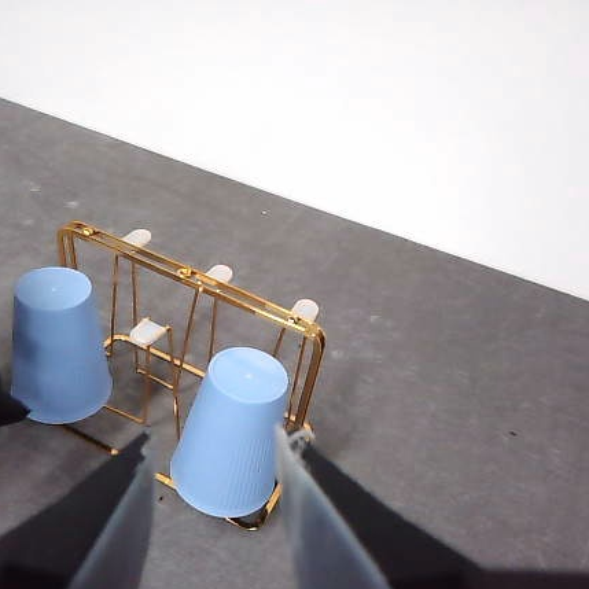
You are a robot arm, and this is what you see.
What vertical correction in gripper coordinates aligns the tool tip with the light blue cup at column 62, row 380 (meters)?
0.135 m down
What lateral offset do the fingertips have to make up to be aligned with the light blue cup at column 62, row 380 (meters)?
0.124 m left
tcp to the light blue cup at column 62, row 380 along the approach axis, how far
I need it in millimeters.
307 mm
